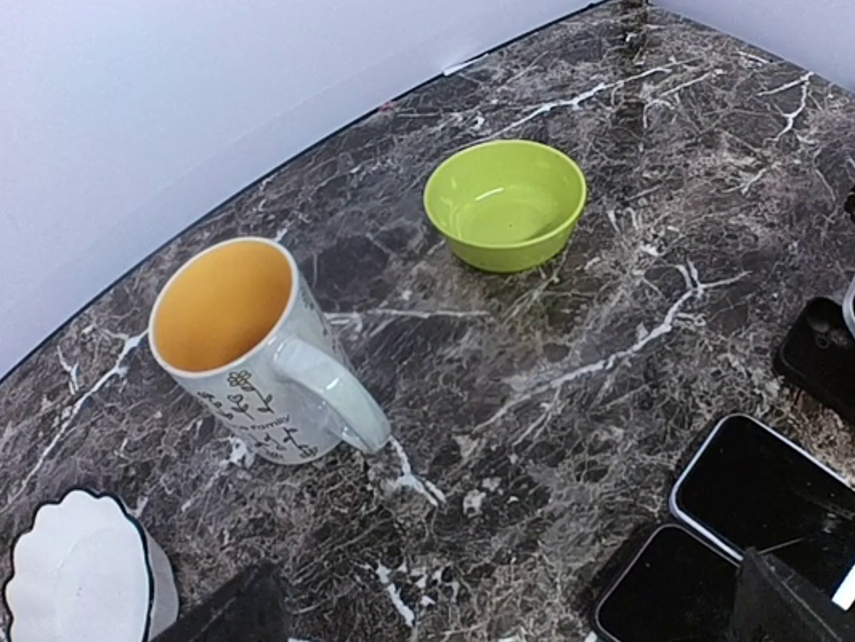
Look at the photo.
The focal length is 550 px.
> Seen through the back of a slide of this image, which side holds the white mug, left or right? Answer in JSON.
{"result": "right"}
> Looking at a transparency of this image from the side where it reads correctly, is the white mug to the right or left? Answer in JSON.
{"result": "left"}
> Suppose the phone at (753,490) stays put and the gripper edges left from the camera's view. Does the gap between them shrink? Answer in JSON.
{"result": "no"}
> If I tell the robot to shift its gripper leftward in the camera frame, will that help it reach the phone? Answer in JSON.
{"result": "no"}
